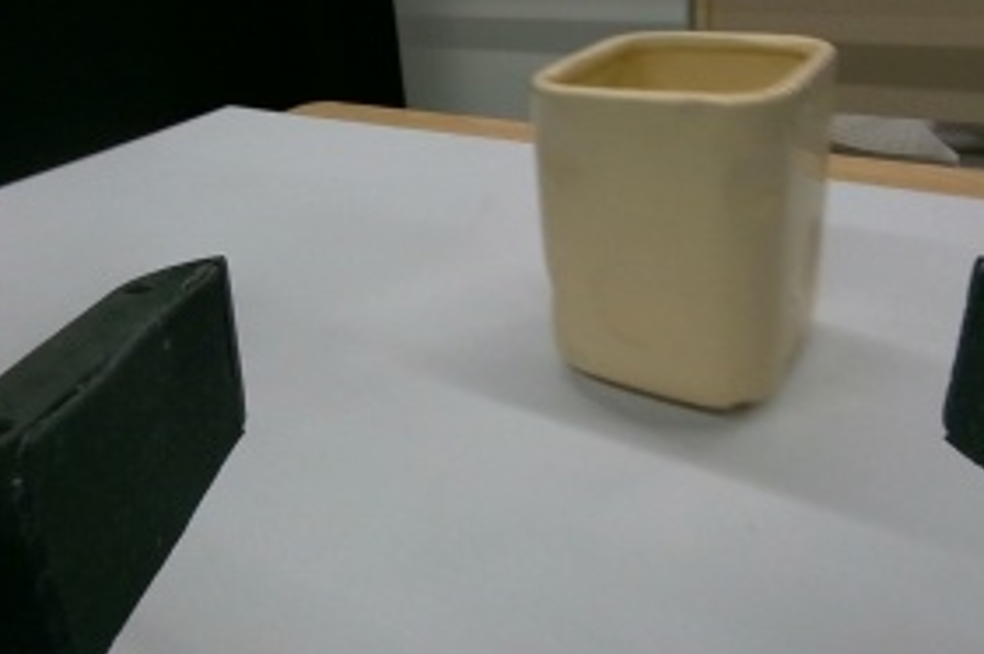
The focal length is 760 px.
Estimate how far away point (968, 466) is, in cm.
22.3
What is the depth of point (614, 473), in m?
0.23
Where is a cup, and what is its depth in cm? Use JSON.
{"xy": [681, 113], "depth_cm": 20.7}
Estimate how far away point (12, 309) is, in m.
0.37
